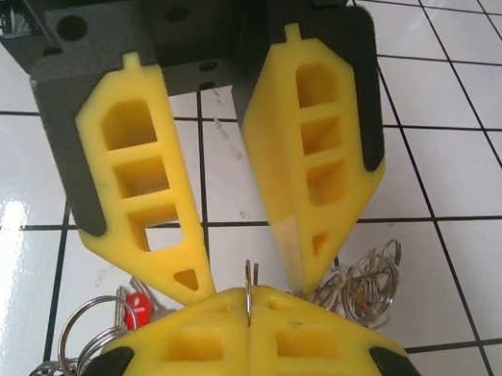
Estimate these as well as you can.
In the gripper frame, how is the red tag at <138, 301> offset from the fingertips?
Left by 70mm / down by 116mm / forward by 115mm.
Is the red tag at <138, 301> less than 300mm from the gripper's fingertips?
Yes.
